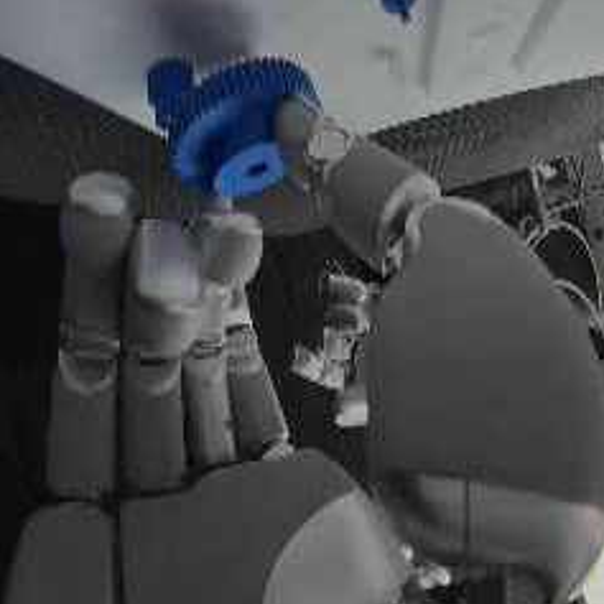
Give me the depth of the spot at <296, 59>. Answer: 6.0 inches
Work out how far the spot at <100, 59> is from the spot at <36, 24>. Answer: 1.3 inches
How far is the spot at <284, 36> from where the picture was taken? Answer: 5.3 inches
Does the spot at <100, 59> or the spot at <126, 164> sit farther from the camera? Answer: the spot at <126, 164>
